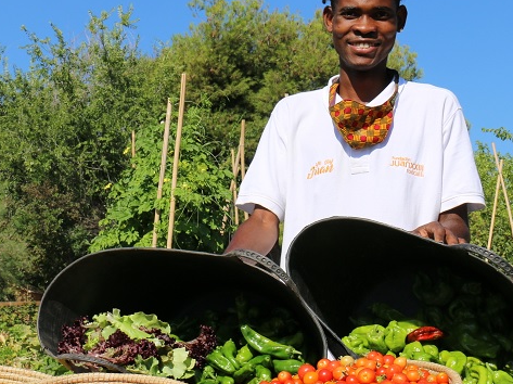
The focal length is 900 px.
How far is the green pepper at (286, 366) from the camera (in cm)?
239.1
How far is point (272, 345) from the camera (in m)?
2.406
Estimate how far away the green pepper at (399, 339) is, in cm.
230.1
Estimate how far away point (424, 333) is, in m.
2.287
